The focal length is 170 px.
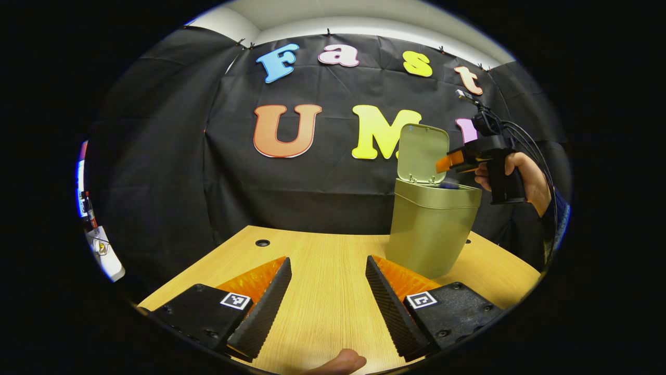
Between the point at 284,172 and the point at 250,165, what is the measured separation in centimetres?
15.0

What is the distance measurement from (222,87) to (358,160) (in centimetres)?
84.1

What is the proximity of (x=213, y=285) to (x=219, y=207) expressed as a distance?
1.554 ft

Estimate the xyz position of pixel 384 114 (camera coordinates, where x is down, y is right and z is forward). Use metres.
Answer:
(-0.390, 0.236, 0.632)

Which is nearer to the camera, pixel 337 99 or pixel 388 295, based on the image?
pixel 388 295

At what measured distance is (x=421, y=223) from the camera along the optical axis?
28.3cm

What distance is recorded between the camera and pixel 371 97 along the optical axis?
62.7cm

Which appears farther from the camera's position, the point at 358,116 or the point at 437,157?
the point at 358,116

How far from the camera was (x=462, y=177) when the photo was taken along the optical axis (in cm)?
61.4

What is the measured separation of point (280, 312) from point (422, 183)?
0.499 m

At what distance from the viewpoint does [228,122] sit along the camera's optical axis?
58.8 centimetres

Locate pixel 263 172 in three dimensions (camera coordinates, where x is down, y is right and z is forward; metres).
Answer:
(-0.092, -0.270, 0.621)

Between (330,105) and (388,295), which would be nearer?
(388,295)

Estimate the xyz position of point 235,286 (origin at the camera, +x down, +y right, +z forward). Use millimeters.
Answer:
(72, -65, 82)

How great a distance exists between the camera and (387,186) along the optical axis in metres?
0.655

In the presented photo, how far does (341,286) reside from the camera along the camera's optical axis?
326 mm

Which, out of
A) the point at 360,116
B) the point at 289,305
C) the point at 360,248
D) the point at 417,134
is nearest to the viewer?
the point at 289,305

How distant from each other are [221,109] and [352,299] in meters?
0.958

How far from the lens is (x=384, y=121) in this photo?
2.076 feet

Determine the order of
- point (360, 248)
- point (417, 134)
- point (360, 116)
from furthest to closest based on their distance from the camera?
point (360, 116) → point (360, 248) → point (417, 134)

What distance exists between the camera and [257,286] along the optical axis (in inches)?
3.52

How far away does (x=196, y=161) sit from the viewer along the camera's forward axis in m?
0.541

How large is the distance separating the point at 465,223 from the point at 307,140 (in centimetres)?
60.8
